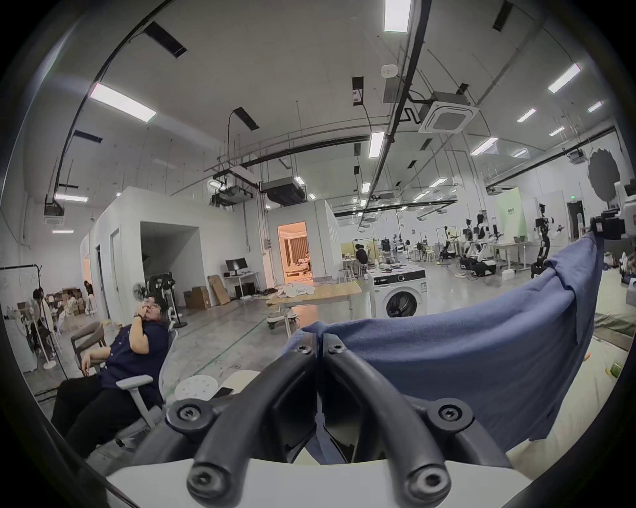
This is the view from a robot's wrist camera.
In terms of distance to the camera, which is greater: point (174, 132) or point (216, 356)? Tell me briefly.
Answer:
That's point (174, 132).
When you look at this photo, can you tell me which of the two, point (356, 110) or point (480, 286), is positioned farther away from the camera that took it? Tell me briefly.
Answer:
It would be point (356, 110).
How far into the scene is point (208, 141), counting from the camera? In m, please. Tell me briefly.
Answer:
Around 4.85 m.
